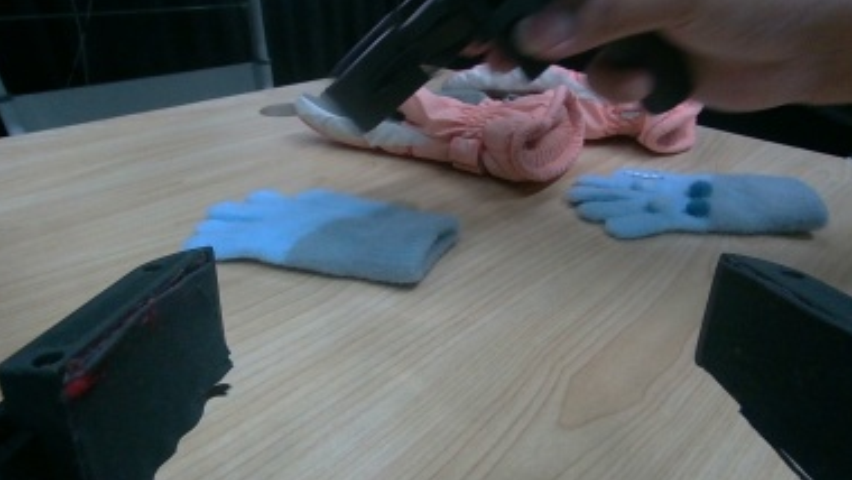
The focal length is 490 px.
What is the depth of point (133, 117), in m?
0.453
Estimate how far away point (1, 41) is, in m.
1.329
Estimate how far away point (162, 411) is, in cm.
7.3
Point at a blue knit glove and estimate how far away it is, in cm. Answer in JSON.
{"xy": [339, 234], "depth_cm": 24.3}
